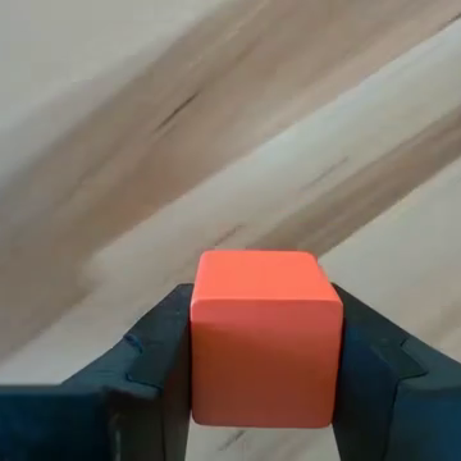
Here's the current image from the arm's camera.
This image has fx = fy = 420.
- Judging by the image, how wide do you think the orange-red cube is?
A. 30 mm B. 20 mm
- A
- camera to the orange-red cube distance pls
A. 361 mm B. 81 mm C. 220 mm D. 134 mm
- B
